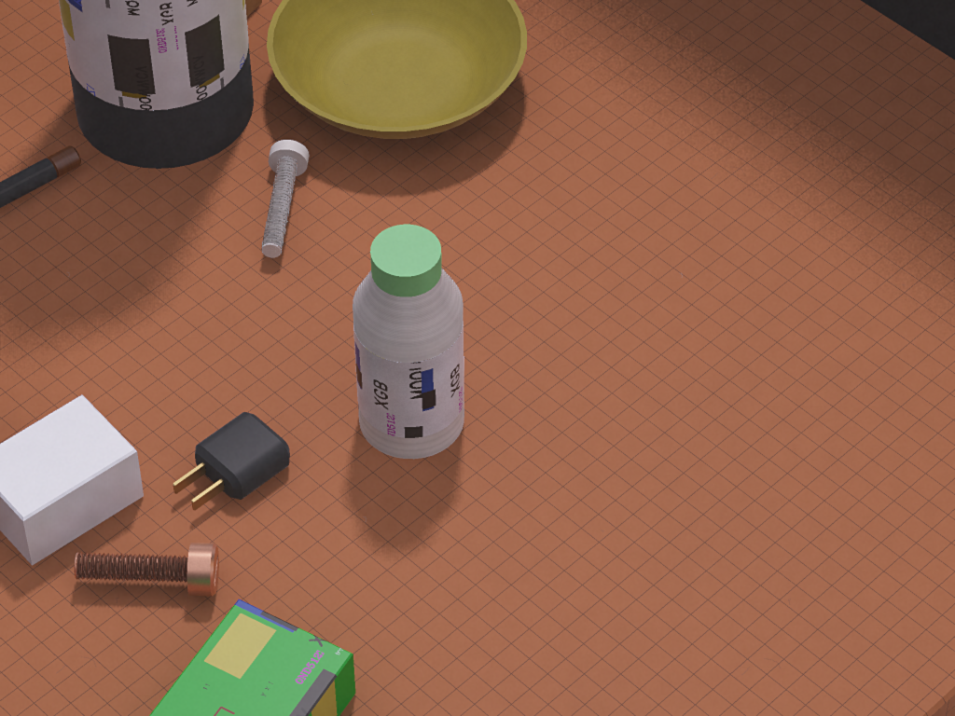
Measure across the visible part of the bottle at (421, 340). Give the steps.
Physical size ≈ 4.7 cm
Opposite edges: (354, 342), (463, 340)
Apparent size = √((463 - 354)² + (342 - 340)²) = 109 px
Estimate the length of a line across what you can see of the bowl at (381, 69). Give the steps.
Physical size ≈ 12.0 cm
Opposite edges: (272, 69), (519, 69)
Apparent size = 519 - 272 = 247 px
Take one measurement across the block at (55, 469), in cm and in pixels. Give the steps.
Physical size ≈ 5.2 cm
Opposite edges: (28, 427), (92, 528)
Apparent size = √((92 - 28)² + (528 - 427)²) = 120 px
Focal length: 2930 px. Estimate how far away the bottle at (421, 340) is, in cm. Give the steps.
Distance = focal length · physical size / apparent size = 2930 · 4.7 / 109 = 126.3 cm
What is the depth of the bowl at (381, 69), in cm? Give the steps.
Distance = focal length · physical size / apparent size = 2930 · 12.0 / 247 = 142.3 cm
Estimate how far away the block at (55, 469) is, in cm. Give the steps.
Distance = focal length · physical size / apparent size = 2930 · 5.2 / 120 = 127.0 cm
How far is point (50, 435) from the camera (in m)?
1.28
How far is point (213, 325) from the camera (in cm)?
136.1
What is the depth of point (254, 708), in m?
1.19
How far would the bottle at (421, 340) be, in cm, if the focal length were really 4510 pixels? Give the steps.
Distance = focal length · physical size / apparent size = 4510 · 4.7 / 109 = 194.5 cm
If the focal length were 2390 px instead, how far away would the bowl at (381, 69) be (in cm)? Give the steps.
Distance = focal length · physical size / apparent size = 2390 · 12.0 / 247 = 116.1 cm
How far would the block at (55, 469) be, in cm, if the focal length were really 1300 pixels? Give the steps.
Distance = focal length · physical size / apparent size = 1300 · 5.2 / 120 = 56.3 cm
